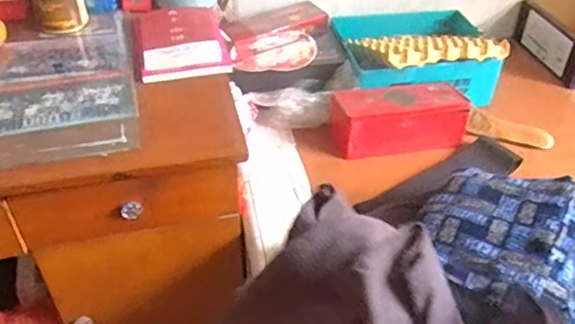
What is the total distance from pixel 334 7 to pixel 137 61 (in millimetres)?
574

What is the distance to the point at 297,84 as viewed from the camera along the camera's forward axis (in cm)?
125.6

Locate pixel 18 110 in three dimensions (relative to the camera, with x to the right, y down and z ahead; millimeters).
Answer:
(-462, -87, 965)

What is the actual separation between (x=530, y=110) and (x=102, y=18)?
1.009 meters

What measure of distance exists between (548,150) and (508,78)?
0.278m

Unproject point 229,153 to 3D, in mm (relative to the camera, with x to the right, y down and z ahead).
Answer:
(-94, -13, 914)

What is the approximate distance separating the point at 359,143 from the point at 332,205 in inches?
36.29

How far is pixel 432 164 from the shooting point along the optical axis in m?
1.228

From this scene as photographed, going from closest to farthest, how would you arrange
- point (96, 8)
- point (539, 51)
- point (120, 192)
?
point (120, 192), point (96, 8), point (539, 51)

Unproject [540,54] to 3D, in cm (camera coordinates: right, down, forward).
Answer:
(66.9, -28.2, 148.7)

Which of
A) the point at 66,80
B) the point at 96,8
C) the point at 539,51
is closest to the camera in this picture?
the point at 66,80

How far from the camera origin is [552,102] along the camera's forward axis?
4.570ft

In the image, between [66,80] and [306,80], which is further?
[306,80]

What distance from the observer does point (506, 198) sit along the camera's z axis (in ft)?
2.898

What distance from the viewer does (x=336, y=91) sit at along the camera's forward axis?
123.4cm

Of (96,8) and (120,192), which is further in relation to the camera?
(96,8)

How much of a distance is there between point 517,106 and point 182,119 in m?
0.843

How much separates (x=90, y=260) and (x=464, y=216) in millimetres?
655

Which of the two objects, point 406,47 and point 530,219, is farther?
point 406,47

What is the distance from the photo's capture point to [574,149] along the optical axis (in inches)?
49.55

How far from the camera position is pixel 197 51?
107.8 cm

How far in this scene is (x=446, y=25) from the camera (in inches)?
57.72

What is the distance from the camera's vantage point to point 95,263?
102.7 cm
